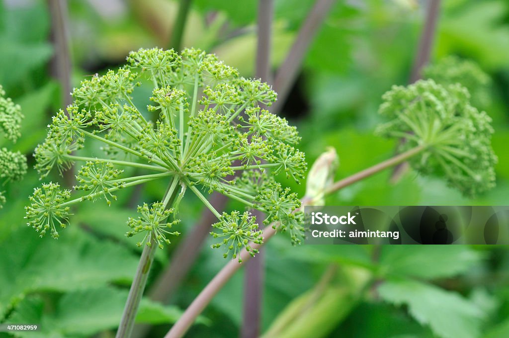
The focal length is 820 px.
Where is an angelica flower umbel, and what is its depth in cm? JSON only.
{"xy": [179, 142], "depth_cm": 42.7}
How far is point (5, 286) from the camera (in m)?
0.559
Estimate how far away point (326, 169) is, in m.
0.542
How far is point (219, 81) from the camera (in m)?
0.456
